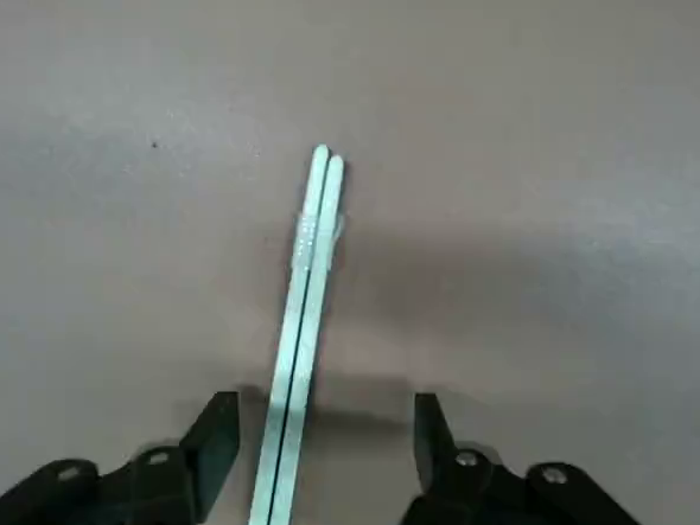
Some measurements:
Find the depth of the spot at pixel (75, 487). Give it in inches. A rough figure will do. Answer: around 4 in
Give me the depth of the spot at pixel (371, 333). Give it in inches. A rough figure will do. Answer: around 6 in
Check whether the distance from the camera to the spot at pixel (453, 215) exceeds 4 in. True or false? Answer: true
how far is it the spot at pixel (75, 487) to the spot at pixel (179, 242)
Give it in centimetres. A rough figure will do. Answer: around 8 cm
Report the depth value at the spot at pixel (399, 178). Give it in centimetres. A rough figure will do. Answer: around 15 cm
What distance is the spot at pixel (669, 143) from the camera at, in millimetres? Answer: around 153 mm
